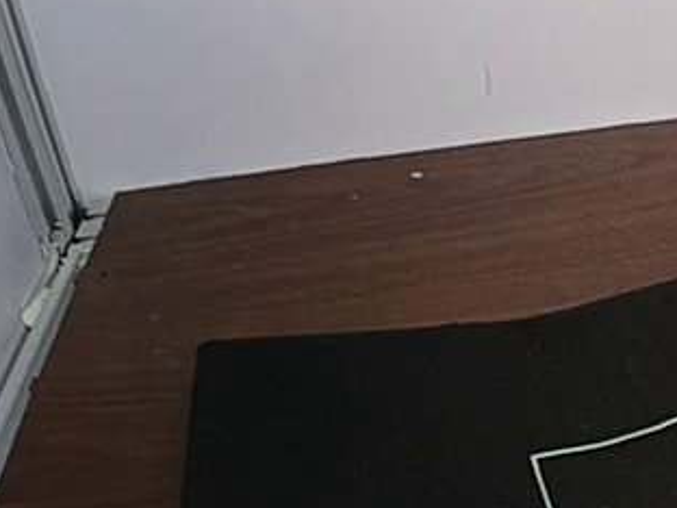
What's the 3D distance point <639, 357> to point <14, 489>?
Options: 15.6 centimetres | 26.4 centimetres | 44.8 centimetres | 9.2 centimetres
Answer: 26.4 centimetres
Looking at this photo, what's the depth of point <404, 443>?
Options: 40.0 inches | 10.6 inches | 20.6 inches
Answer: 10.6 inches
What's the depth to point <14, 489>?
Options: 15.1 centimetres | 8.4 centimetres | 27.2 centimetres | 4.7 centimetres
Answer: 27.2 centimetres
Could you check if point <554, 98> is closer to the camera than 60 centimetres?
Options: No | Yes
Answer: Yes
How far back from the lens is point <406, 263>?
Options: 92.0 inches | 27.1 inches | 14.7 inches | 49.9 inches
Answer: 14.7 inches
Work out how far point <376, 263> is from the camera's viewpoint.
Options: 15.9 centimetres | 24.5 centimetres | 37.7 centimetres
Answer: 37.7 centimetres
